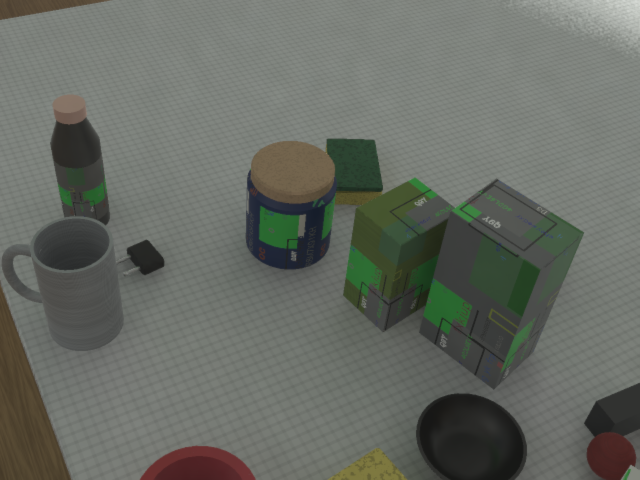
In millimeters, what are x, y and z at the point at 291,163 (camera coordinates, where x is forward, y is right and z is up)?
(800, -28, 75)

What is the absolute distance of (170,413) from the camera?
2.332 ft

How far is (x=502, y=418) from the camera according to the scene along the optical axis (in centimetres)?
71.0

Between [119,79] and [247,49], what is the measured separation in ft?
0.611

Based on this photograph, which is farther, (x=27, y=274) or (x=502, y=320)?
(x=27, y=274)

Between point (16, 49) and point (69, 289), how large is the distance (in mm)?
537

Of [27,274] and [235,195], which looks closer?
[27,274]

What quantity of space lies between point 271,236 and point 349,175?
15.3 cm

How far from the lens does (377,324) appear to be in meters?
0.796

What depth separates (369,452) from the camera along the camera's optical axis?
67.3 cm

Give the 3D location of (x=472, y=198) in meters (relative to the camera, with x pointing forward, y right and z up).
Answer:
(0.698, 0.131, 0.036)

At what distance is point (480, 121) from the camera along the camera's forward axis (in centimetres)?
106.1

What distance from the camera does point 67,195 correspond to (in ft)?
2.706

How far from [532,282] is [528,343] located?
0.393 feet

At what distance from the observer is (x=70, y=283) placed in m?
0.686

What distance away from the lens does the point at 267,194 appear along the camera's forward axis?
30.68 inches

